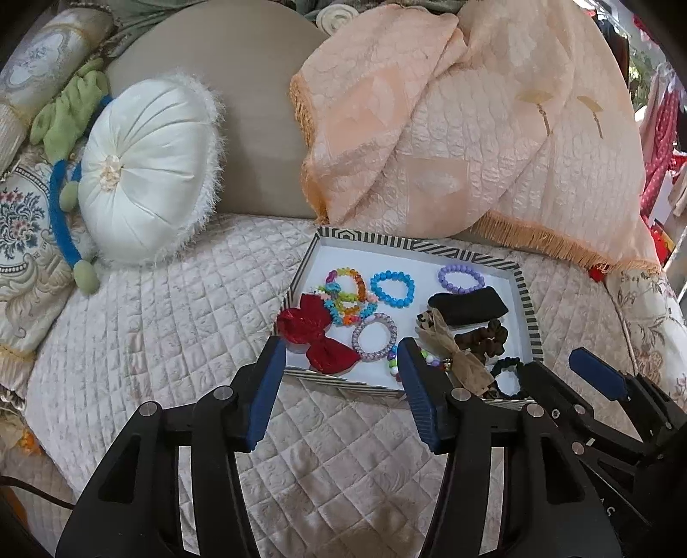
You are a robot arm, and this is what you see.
the surface at (204, 417) depth = 6.3 cm
closest between the surface at (290, 289) and the surface at (420, 357) = the surface at (420, 357)
the surface at (493, 355) z-depth = 27.0 cm
the surface at (363, 441)/the surface at (116, 345) closer to camera = the surface at (363, 441)
